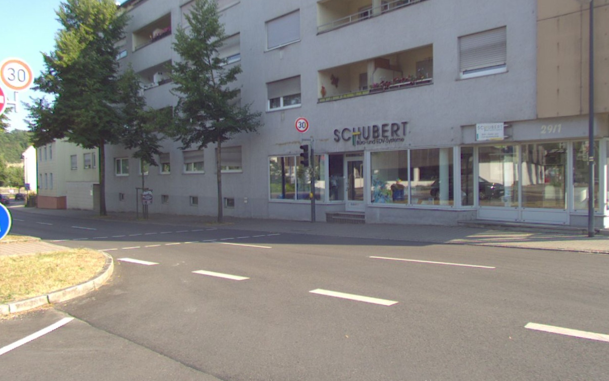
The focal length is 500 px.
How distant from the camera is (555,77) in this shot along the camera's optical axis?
45.0 feet

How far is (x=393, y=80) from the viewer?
64.6 feet

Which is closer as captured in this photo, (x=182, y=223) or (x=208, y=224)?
(x=208, y=224)

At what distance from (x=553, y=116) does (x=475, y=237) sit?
3862 mm

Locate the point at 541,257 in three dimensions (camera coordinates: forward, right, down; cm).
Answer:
(1086, 506, 138)

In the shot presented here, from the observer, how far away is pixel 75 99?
30.0 metres

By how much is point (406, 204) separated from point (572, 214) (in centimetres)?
522

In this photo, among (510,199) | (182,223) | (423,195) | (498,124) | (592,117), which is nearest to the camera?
(592,117)

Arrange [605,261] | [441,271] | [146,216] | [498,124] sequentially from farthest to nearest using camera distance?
[146,216] → [498,124] → [605,261] → [441,271]

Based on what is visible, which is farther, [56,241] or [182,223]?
[182,223]

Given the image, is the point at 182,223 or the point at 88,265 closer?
the point at 88,265

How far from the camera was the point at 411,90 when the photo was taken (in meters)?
17.3

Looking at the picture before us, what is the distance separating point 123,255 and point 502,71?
38.8 feet

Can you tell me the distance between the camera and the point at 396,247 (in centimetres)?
1306

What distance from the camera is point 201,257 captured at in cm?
1145

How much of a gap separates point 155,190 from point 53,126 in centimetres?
697

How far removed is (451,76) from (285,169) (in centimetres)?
1123

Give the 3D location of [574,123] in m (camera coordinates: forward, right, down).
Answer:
(13.68, 7.25, -1.74)

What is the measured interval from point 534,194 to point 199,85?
13753mm

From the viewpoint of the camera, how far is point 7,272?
29.2ft

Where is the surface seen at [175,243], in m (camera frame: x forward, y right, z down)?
(15.16, -3.93, 1.57)

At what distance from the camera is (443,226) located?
16.6 meters

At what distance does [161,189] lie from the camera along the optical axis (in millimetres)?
31413
